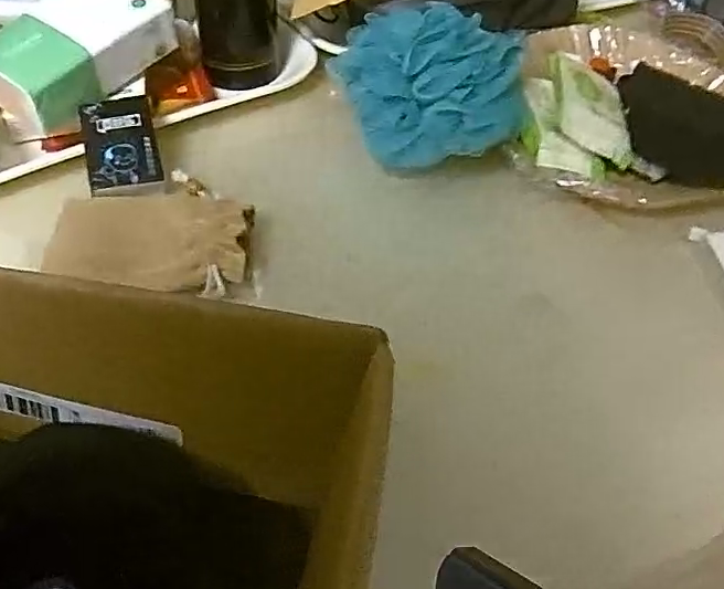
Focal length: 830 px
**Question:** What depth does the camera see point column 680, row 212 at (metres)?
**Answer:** About 0.533 metres from the camera.

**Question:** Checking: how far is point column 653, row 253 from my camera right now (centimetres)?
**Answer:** Somewhere near 50.6 centimetres.

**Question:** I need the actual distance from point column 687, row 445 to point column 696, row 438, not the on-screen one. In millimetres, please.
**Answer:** Just about 8 millimetres.

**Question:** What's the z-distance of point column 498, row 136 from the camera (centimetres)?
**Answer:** I'd estimate 51.7 centimetres.

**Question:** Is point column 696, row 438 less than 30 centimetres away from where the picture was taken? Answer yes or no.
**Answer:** No.

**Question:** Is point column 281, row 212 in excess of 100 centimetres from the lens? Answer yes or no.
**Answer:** No.

